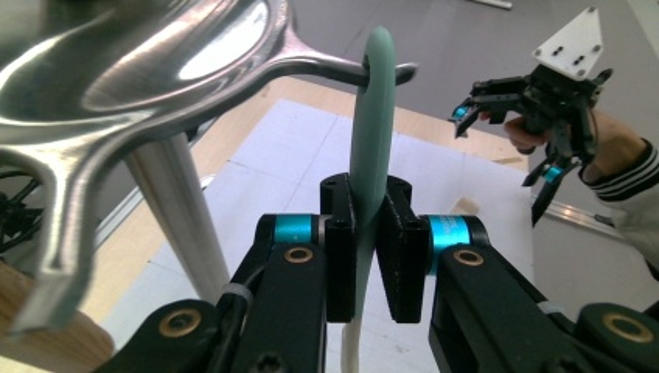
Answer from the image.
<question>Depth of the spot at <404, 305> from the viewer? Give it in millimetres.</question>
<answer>89 mm</answer>
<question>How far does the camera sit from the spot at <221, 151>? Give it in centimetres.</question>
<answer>59.1 cm</answer>
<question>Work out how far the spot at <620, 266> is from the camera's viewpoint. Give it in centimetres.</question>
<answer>121.6 cm</answer>
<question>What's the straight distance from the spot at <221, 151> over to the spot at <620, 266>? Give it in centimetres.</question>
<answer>143.8 cm</answer>
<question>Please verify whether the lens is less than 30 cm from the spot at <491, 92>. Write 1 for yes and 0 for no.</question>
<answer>0</answer>
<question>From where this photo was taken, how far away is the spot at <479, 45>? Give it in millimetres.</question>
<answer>2159 mm</answer>
